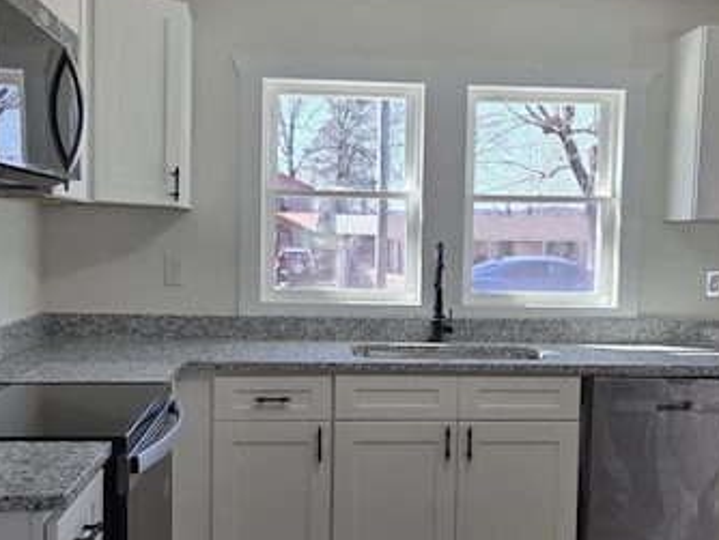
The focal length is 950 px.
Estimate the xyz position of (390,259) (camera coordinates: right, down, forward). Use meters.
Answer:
(0.13, -0.04, 3.89)

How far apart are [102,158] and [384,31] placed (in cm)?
124

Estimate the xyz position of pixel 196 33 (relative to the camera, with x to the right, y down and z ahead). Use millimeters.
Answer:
(-624, -907, 3713)

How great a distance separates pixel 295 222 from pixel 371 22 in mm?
837

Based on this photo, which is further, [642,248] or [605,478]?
[642,248]

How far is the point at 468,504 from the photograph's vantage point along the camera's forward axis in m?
3.30

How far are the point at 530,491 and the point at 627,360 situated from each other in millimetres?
582

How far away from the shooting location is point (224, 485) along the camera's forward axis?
3.22 meters

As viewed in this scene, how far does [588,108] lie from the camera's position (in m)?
3.93

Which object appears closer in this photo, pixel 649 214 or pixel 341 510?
pixel 341 510

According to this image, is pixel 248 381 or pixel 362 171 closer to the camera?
pixel 248 381

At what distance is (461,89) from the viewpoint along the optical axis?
3.80m

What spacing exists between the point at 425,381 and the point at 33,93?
1643mm

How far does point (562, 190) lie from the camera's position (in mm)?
3933

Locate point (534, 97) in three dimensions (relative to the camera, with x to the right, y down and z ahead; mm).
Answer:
(713, -697, 3894)

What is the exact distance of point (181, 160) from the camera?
137 inches

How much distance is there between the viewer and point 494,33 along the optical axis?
12.5 ft

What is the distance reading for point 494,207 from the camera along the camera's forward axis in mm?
3901

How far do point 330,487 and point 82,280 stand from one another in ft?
4.22

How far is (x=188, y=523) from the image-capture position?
10.6ft

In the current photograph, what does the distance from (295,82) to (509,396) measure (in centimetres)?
149
